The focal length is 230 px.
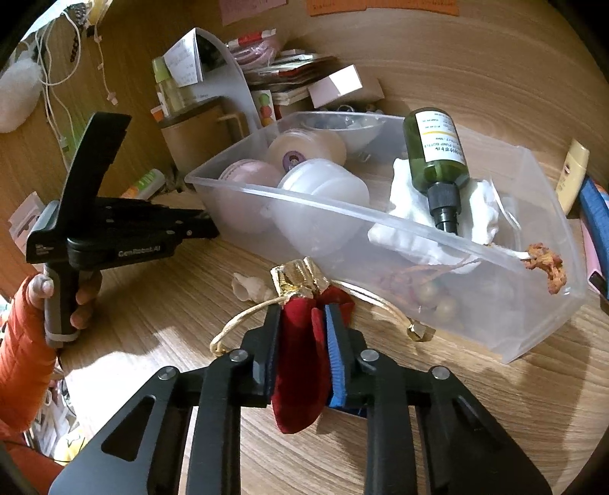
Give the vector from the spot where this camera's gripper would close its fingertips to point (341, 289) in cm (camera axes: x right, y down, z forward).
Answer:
(2.4, -1.4, 1.5)

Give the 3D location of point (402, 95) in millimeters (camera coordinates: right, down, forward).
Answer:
(130, -202, 230)

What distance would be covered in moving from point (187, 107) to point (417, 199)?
29.5cm

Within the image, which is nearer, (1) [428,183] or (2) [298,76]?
(1) [428,183]

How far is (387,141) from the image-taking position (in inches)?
7.91

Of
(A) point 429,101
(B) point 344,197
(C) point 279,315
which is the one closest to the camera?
(C) point 279,315

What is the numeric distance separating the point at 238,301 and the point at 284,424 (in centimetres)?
9.5

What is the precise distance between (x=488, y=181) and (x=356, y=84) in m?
0.173

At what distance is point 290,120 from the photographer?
0.229 meters

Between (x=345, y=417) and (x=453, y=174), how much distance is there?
0.144 metres

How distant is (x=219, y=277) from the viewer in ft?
0.588

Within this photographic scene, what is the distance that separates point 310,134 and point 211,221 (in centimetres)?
12.1

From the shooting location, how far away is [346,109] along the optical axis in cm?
23.6

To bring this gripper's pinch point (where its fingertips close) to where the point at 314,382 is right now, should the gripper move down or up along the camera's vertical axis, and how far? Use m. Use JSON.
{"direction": "down", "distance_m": 0.021}

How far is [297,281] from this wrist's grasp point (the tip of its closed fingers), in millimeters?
21

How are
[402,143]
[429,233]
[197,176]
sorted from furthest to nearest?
[402,143], [197,176], [429,233]

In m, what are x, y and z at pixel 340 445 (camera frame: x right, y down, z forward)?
(0.020, 0.096, 0.086)

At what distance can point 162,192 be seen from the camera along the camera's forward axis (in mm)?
321

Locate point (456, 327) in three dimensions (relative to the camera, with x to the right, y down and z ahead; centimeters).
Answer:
(8.7, 4.2, 10.5)

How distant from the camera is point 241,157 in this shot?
0.632ft

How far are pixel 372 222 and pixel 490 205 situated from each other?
9.4 centimetres

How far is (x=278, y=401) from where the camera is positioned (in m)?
0.086

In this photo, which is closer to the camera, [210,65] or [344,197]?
[344,197]

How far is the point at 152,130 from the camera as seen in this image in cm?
30.9

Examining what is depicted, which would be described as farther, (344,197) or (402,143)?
(402,143)

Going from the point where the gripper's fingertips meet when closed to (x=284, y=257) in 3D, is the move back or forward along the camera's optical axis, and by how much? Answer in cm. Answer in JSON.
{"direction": "forward", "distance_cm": 3.4}

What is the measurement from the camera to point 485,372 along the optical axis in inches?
3.55
